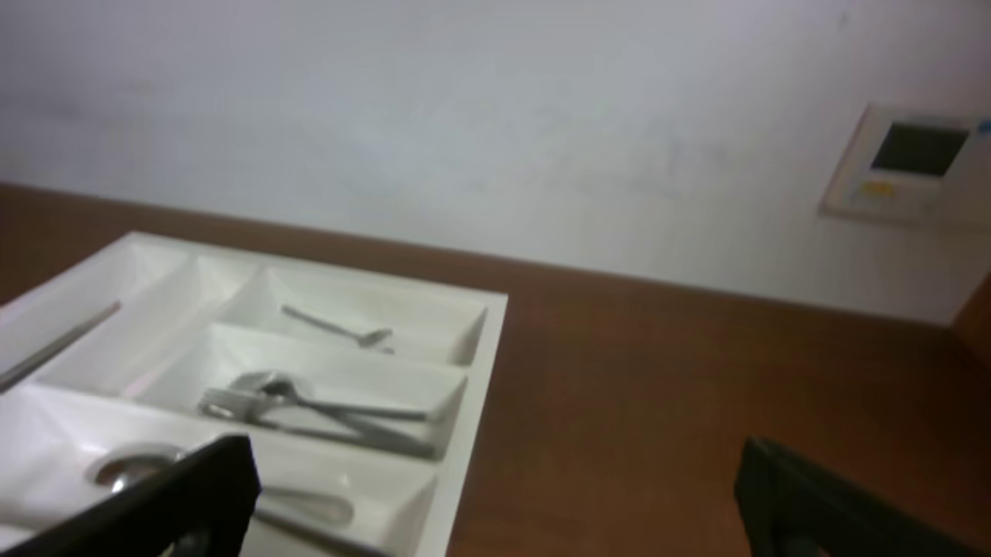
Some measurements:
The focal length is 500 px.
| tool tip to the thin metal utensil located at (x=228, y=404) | 413 mm |
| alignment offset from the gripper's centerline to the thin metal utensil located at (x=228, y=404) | 229 mm left, 209 mm down |
